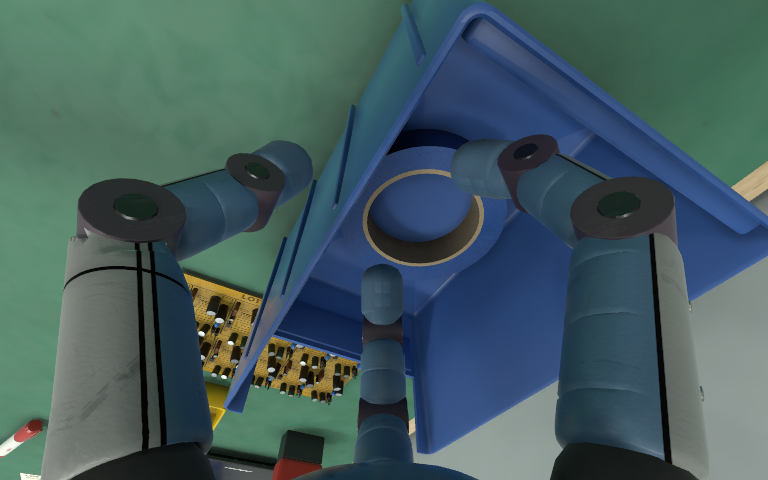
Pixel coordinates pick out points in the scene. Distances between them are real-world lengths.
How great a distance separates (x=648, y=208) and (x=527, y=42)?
50mm

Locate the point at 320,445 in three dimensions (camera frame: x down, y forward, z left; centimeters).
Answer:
(30.0, 52.5, 9.3)

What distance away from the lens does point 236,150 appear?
0.24 meters

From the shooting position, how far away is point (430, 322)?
321 mm

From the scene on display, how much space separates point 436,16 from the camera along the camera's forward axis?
0.363 feet

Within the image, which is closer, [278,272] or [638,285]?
[638,285]

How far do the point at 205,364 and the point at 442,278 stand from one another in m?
0.29

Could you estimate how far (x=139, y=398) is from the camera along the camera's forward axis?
4.9 cm

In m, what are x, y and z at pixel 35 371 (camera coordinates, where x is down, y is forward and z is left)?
(0.151, 0.415, 0.401)

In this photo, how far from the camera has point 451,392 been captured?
0.26 metres

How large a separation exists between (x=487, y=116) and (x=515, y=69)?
0.13m

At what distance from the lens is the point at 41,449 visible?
1.830ft

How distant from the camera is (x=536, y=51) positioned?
9.1 centimetres

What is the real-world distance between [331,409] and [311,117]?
15.59 inches

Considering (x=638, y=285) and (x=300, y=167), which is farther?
(x=300, y=167)

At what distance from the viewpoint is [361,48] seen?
0.664 ft

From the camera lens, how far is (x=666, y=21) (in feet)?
0.64

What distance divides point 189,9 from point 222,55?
0.03 meters

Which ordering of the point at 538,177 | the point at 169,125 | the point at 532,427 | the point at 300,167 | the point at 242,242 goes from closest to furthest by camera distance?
the point at 538,177 → the point at 300,167 → the point at 169,125 → the point at 242,242 → the point at 532,427

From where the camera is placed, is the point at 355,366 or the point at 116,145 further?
the point at 355,366

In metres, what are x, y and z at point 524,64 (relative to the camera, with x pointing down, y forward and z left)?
(-0.049, 0.100, -0.039)

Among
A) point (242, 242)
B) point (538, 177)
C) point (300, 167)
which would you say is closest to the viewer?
point (538, 177)

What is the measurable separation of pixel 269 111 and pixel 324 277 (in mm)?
145
